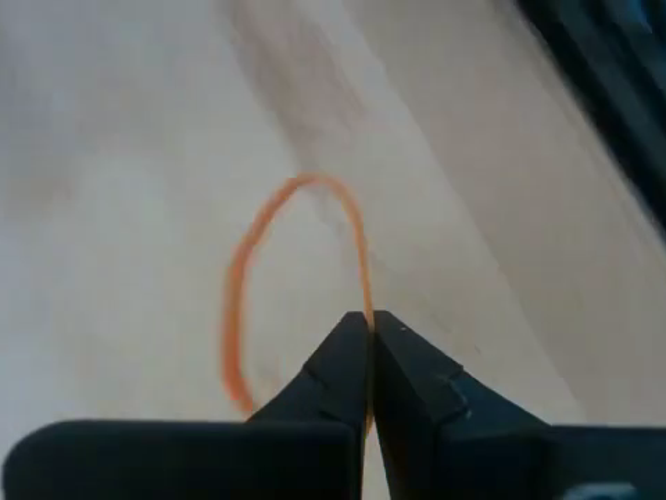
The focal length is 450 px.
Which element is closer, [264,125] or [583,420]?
[583,420]

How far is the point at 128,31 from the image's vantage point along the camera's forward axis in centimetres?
20.0

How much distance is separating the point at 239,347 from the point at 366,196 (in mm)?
81

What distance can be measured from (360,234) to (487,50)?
3.25 inches

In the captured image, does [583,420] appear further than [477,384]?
Yes

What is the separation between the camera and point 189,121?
0.193m

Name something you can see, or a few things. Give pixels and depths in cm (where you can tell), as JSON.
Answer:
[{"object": "table", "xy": [40, 165], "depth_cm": 21.0}, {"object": "orange band", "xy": [239, 300]}]

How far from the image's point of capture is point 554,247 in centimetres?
16.1

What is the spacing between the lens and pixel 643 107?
0.155 m

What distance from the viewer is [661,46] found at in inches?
6.00

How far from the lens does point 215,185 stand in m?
0.190

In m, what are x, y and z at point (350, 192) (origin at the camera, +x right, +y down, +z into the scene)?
(0.007, -0.023, 0.177)

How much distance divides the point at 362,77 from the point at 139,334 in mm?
145

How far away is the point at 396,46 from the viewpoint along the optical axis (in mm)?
174

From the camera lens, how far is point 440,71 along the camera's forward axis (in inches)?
6.72

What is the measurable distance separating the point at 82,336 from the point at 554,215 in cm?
20.6

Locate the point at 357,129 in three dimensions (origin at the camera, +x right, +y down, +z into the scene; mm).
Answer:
(9, -47, 177)
